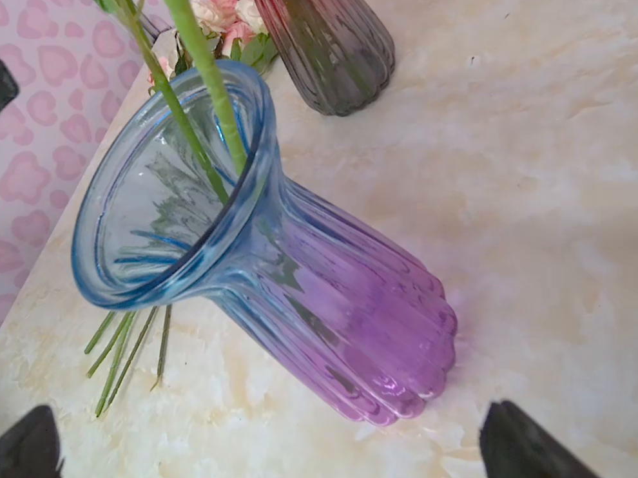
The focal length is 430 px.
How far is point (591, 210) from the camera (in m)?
0.269
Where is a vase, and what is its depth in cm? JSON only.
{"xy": [334, 299], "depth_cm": 19.8}
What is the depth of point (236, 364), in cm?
37.2
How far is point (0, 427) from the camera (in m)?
0.538
